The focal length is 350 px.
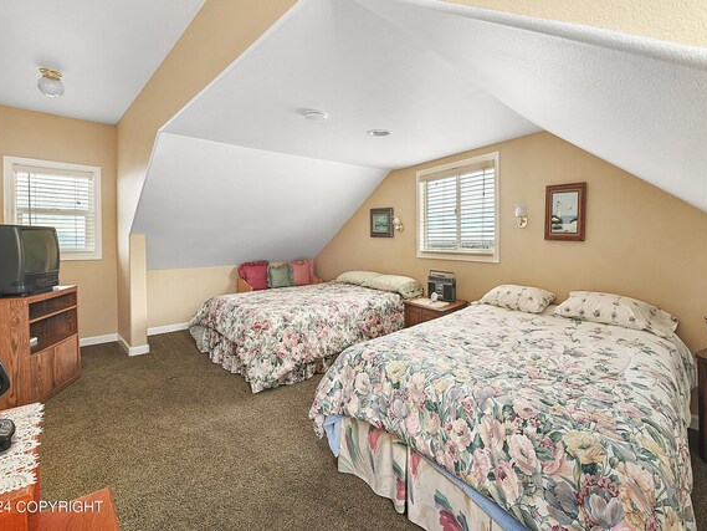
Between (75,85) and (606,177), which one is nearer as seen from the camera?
(606,177)

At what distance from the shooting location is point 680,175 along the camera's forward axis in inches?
54.4

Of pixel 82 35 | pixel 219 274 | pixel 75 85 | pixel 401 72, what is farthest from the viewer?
pixel 219 274

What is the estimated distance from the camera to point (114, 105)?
3711 millimetres

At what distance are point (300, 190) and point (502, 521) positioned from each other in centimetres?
385

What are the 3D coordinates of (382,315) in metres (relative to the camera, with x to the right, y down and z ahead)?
(0.32, 0.56, 3.87)

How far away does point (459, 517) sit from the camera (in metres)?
1.48

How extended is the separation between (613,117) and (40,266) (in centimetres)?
404

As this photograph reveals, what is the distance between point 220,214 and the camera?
14.1ft

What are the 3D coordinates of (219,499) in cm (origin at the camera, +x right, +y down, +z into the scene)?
(-71, 123, 184)

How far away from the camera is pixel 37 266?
9.84ft

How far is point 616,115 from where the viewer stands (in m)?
1.02

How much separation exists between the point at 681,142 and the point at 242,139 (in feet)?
10.3

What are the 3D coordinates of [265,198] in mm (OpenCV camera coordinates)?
(-1090, -831, 4321)

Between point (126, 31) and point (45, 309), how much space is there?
8.04 feet

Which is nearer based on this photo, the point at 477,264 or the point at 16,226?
the point at 16,226

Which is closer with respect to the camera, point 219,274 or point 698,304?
point 698,304

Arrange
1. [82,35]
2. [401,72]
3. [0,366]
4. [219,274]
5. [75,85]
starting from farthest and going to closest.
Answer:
[219,274] → [75,85] → [82,35] → [401,72] → [0,366]

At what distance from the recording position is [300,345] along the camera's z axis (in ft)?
10.7

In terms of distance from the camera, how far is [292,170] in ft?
13.2

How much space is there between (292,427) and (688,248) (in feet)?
9.93

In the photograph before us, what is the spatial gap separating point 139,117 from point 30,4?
1.34 metres

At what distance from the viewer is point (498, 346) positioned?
6.67 feet
